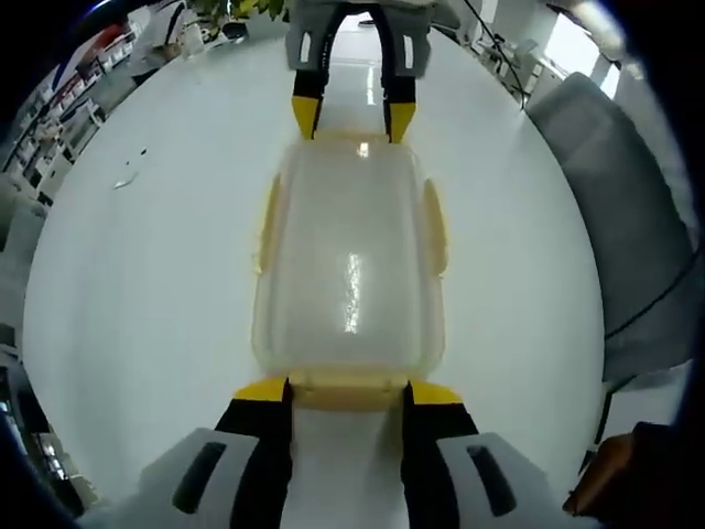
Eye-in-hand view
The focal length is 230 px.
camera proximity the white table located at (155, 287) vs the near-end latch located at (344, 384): the near-end latch
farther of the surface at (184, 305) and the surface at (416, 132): the surface at (416, 132)
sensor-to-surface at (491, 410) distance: 12.3 centimetres
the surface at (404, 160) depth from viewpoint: 15.9 centimetres
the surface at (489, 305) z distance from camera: 14.8 centimetres
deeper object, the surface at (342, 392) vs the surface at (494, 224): the surface at (494, 224)
